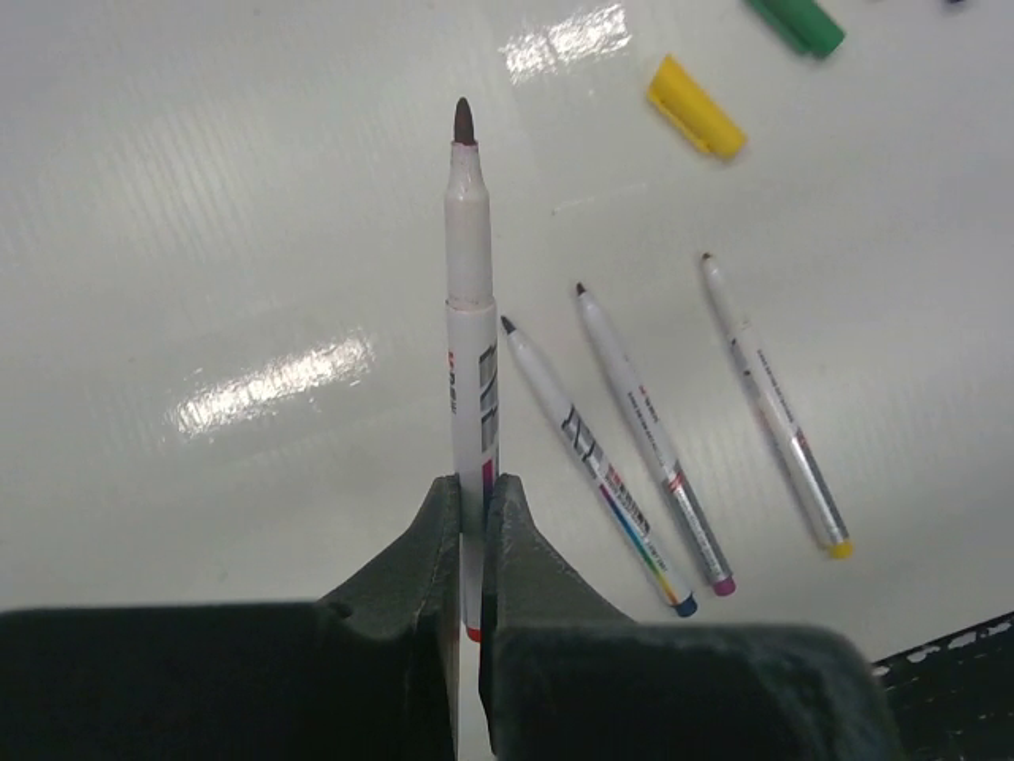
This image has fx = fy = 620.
**Question:** Starting from the centre of the picture, which direction leads away from the yellow cap at (674,94), left or right?
**Answer:** left

**Question:** For the quickest grab of the yellow cap at (674,94), should the gripper parked at the right or left edge of the picture be used?
**Answer:** right

